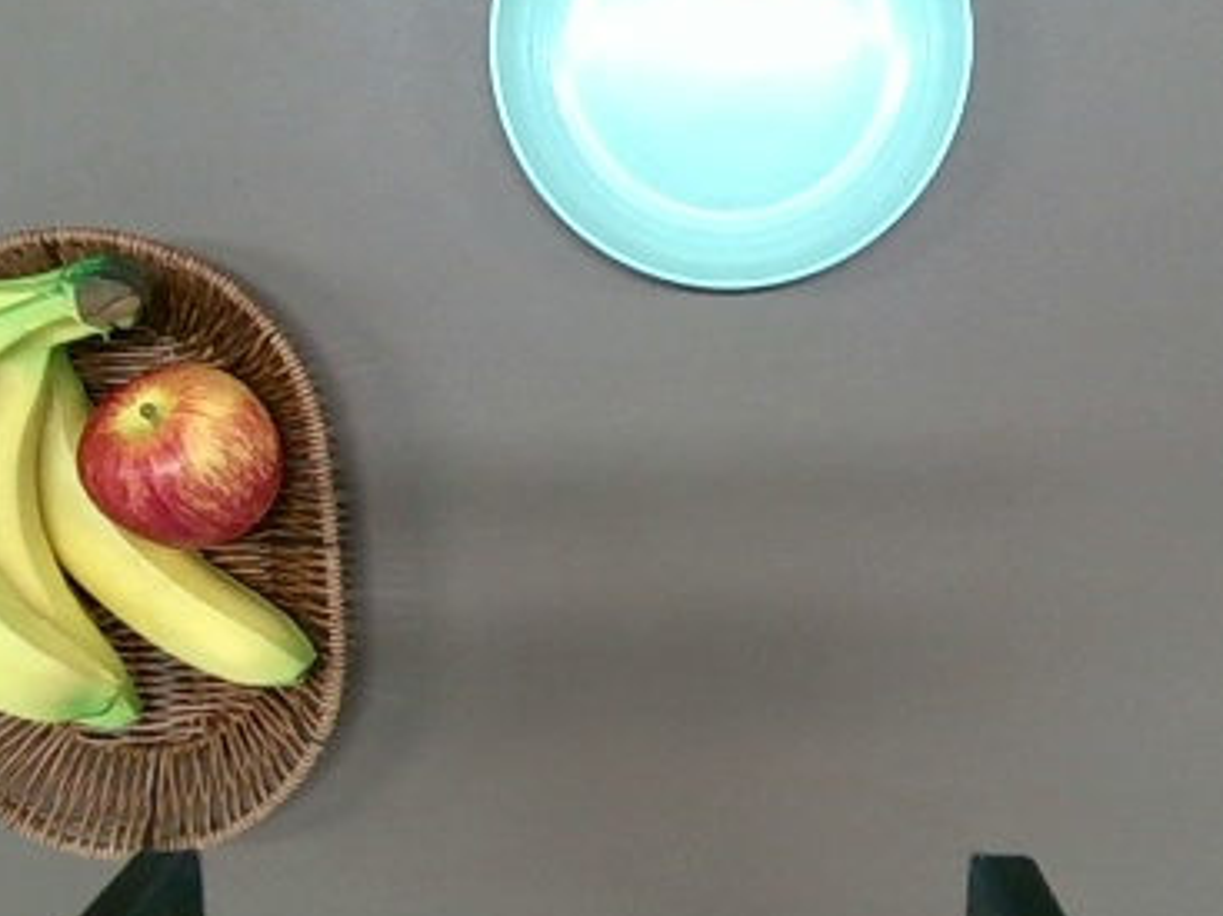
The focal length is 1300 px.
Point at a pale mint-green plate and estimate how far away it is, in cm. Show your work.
Position in the image: (731, 21)
Endpoints: (491, 41), (971, 41)
Size in the image = 971 - 491 = 480 px
Real size ≈ 19.7 cm
Depth = focal length * real size / size in the image = 1300 * 19.7 / 480 = 53.4 cm
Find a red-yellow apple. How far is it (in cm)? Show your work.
Position in the image: (181, 448)
Endpoints: (97, 501), (267, 416)
Size in the image = sqrt((267 - 97)^2 + (501 - 416)^2) = 190 px
Real size ≈ 7.3 cm
Depth = focal length * real size / size in the image = 1300 * 7.3 / 190 = 49.9 cm
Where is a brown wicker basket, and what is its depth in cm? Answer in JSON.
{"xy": [218, 754], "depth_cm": 58.2}
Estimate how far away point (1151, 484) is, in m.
0.578
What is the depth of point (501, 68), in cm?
53.0
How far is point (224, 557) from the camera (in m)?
0.568
